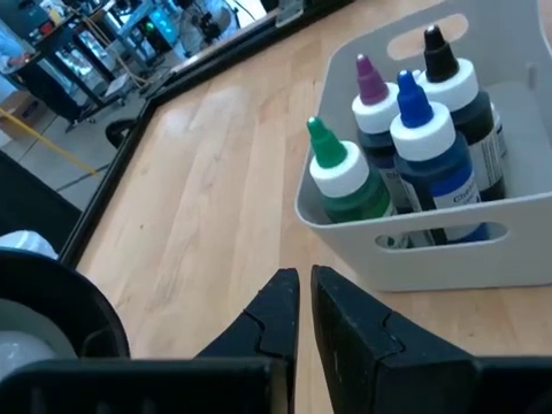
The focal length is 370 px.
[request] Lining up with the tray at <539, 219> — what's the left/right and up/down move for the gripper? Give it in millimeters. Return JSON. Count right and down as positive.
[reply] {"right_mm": 100, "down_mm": -1}
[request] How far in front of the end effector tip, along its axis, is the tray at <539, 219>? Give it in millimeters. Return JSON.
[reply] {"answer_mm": 43}
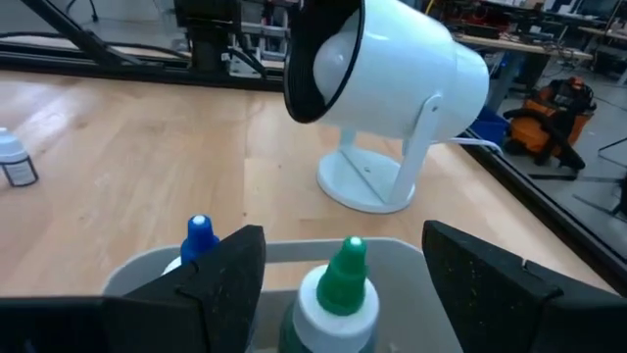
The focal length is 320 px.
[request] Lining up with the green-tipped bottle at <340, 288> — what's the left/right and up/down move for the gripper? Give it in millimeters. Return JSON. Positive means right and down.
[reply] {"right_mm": -3, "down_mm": 8}
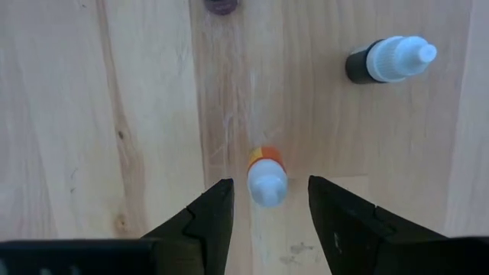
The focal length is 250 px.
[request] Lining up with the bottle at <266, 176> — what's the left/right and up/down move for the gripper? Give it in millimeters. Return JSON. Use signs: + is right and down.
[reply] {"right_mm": -2, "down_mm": -7}
